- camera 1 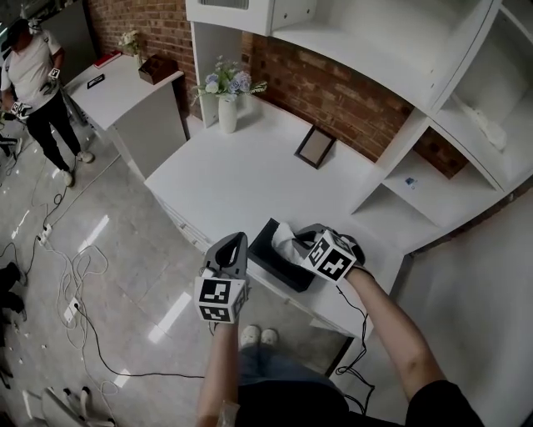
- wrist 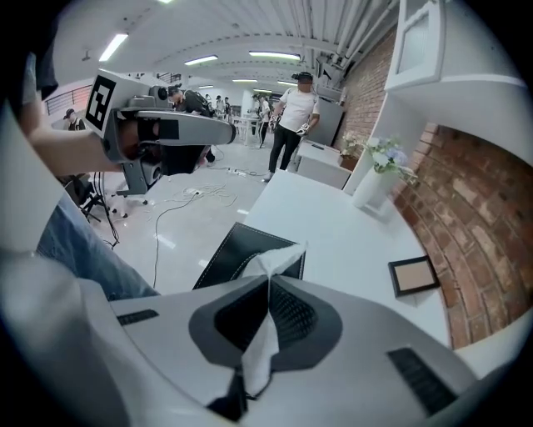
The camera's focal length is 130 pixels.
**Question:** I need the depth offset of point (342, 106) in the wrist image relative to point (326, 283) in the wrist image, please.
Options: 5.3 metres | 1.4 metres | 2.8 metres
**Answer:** 1.4 metres

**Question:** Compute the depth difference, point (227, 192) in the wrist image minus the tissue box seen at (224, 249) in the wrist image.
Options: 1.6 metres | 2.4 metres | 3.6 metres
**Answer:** 1.6 metres

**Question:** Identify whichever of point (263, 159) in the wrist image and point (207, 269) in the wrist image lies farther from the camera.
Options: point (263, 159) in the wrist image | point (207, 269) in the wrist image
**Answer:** point (263, 159) in the wrist image

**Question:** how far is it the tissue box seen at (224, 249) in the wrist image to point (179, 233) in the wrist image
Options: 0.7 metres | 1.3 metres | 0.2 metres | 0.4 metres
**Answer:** 1.3 metres

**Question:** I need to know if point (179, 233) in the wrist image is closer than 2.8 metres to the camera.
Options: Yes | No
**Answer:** Yes

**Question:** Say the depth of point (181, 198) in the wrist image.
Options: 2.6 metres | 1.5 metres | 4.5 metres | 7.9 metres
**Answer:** 1.5 metres

